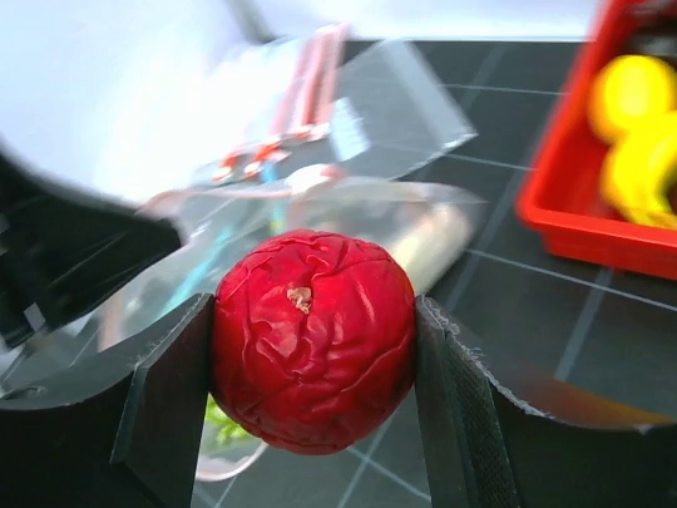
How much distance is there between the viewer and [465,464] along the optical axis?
9.7 centimetres

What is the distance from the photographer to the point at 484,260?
1.536 ft

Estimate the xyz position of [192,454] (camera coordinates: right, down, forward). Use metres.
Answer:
(-0.036, 0.049, 0.118)

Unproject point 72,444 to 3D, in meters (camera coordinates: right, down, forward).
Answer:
(-0.034, 0.024, 0.062)

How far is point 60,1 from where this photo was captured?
648 millimetres

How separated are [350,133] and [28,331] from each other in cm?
50.1

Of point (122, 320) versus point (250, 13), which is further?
point (250, 13)

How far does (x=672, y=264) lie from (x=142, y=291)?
0.547 metres

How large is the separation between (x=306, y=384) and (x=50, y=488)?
63mm

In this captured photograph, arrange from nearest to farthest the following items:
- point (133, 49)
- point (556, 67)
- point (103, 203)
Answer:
point (103, 203) < point (556, 67) < point (133, 49)

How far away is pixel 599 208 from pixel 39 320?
436 millimetres

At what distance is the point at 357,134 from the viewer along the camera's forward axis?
636 mm

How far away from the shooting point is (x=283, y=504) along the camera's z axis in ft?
1.375

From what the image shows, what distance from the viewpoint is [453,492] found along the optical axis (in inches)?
4.13

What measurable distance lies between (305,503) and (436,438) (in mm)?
341

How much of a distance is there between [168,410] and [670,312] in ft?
1.325

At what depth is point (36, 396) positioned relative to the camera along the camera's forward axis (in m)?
0.068

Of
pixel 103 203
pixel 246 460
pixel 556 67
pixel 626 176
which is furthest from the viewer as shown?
pixel 556 67

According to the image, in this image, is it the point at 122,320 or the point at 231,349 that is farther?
the point at 122,320

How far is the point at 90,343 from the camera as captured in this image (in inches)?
24.80

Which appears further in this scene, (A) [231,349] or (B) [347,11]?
(B) [347,11]

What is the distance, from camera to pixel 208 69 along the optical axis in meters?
0.837

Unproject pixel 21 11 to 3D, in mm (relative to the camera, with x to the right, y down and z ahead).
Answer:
(-412, -315, 617)
